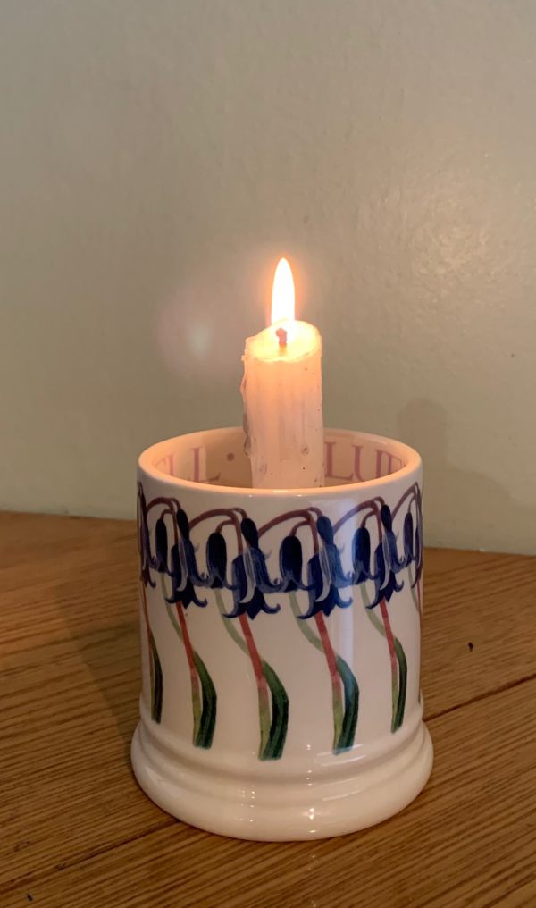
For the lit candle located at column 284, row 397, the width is 1 in.
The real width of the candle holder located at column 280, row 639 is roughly 3 in.
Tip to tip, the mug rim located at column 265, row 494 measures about 3 in.
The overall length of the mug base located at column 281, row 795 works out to 3 in.
